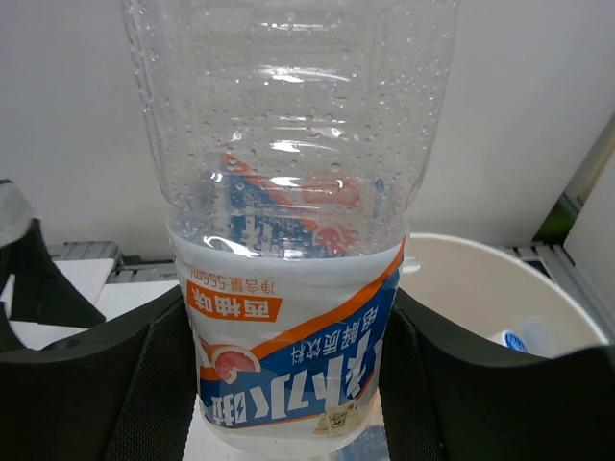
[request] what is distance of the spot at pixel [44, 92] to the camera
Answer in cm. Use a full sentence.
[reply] Looking through the camera, the spot at pixel [44, 92] is about 45.8cm away.
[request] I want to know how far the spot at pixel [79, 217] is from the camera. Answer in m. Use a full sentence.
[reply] The distance between the lens and the spot at pixel [79, 217] is 0.613m.
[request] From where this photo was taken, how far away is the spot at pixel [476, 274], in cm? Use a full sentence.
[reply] Looking through the camera, the spot at pixel [476, 274] is about 28.1cm away.
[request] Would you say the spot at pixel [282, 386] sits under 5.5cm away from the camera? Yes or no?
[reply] No
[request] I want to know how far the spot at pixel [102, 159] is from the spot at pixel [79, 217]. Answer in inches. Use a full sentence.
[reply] The direct distance between the spot at pixel [102, 159] and the spot at pixel [79, 217] works out to 5.6in.
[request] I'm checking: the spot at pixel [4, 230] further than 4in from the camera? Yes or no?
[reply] Yes
